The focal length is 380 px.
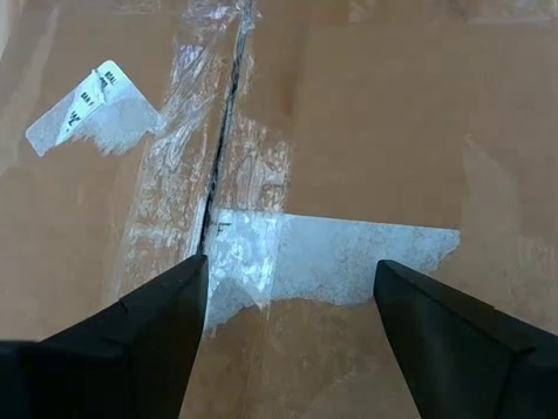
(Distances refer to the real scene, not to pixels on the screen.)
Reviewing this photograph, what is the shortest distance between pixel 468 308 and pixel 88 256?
0.383 feet

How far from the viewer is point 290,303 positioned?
117 mm

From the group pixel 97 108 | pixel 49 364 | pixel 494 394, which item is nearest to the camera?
pixel 49 364

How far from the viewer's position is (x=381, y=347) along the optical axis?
110 millimetres

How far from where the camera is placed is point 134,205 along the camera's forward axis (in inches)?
5.16

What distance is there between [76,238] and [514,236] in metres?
0.140

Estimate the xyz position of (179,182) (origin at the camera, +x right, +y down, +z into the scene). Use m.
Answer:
(-0.035, -0.009, 0.131)

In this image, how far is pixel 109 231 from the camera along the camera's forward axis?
13.0 centimetres

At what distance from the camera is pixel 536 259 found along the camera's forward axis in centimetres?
10.8

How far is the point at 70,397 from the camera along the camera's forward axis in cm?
4.1

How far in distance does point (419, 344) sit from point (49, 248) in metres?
0.124

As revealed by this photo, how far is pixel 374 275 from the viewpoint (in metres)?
0.115

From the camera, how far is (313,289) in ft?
0.382

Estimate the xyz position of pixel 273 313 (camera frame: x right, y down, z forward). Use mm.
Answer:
(-2, 32, 117)

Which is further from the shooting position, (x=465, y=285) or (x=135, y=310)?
(x=465, y=285)

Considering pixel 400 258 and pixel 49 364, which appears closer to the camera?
pixel 49 364

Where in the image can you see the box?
[372,127]

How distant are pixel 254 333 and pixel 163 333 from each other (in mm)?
52
